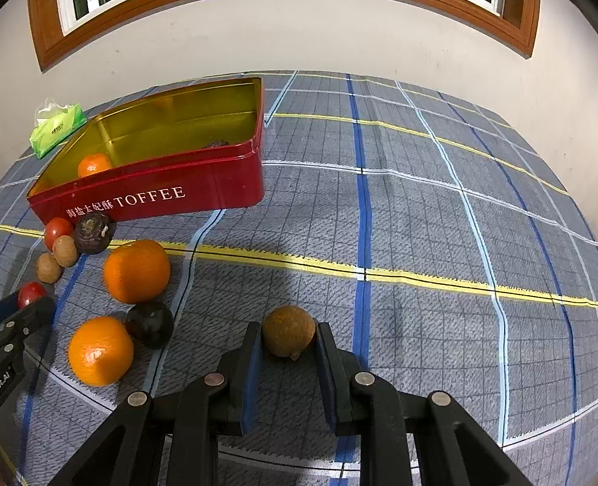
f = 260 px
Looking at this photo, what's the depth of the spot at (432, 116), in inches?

Somewhere near 13.1 in.

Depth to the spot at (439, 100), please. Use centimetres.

It's 40.4 cm away.

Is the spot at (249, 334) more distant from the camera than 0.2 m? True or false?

false

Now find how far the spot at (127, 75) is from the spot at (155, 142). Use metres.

I get 0.558 m.

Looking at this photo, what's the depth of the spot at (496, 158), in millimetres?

I'd say 274 mm.

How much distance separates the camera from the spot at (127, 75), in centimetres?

50.9 cm, roughly.

